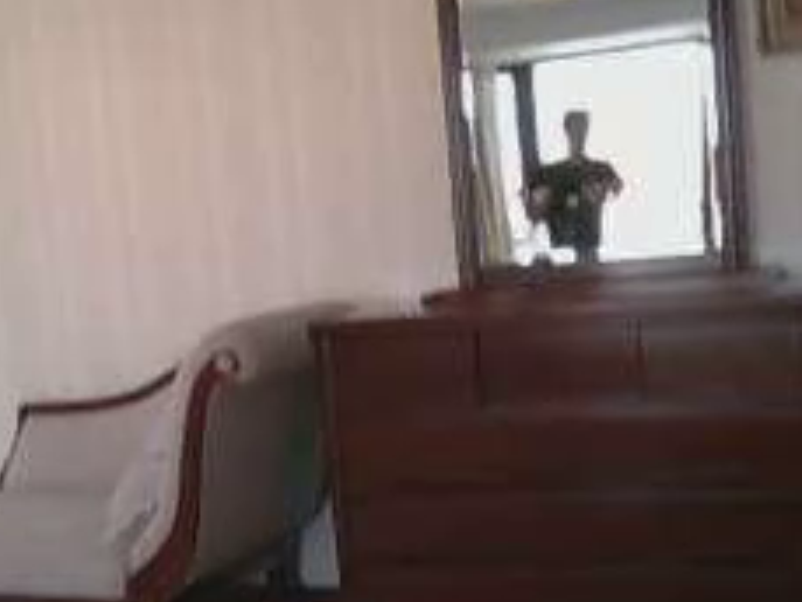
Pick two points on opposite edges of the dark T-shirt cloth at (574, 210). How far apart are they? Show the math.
Actual span ≈ 20.7 cm
Edge pixels: (574, 159), (574, 246)
Span in the image = 246 - 159 = 87 px
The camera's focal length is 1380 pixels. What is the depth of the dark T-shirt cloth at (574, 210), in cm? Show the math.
Distance from the camera = focal length · actual span / span in the image = 1380 · 20.7 / 87 = 328.3 cm
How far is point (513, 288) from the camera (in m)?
3.334
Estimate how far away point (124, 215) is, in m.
3.795
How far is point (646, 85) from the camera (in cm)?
316.7
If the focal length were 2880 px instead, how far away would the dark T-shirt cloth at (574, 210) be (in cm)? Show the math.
Distance from the camera = focal length · actual span / span in the image = 2880 · 20.7 / 87 = 685.2 cm
